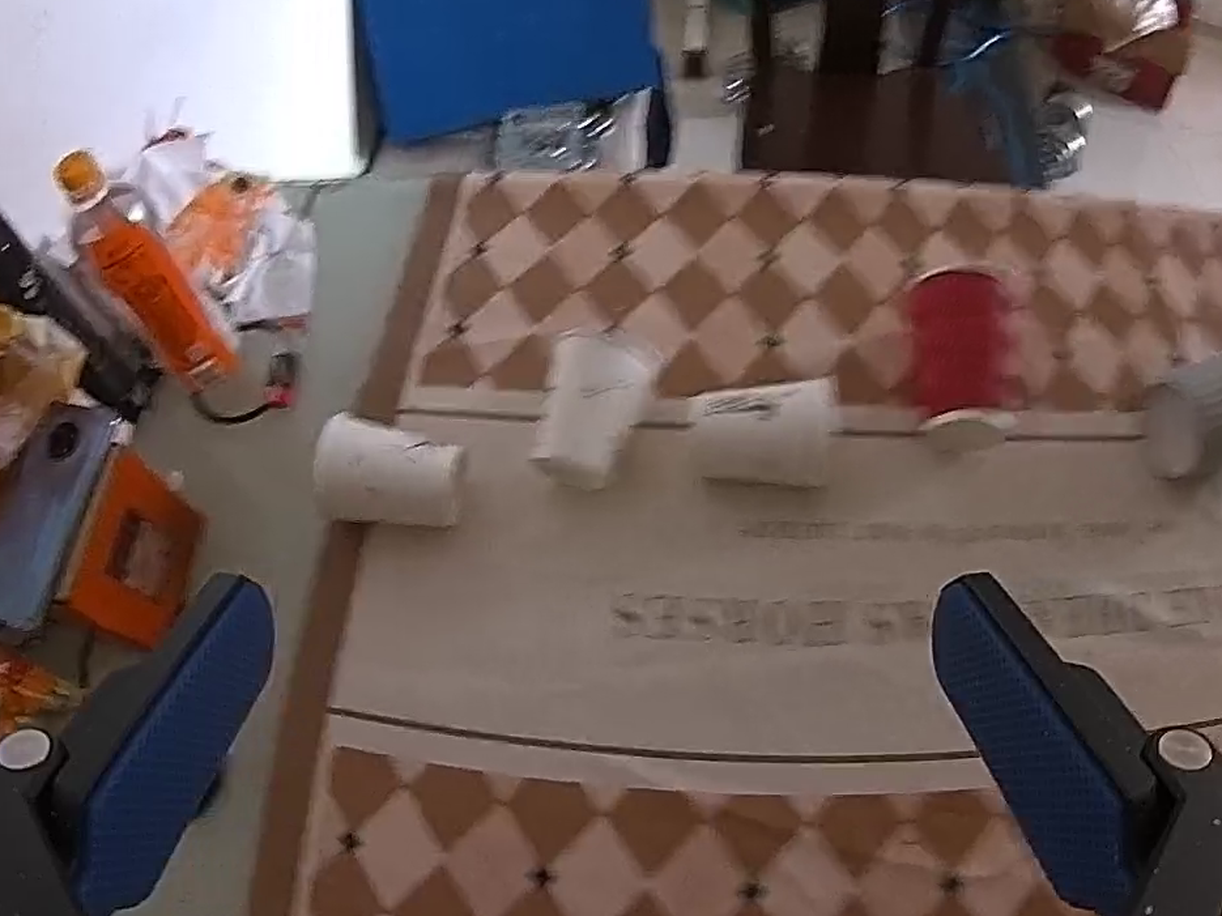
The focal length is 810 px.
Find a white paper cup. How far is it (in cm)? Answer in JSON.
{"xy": [603, 374], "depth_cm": 52.7}
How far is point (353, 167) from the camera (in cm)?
119.3
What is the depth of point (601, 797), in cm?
42.7
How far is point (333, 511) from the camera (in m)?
0.506
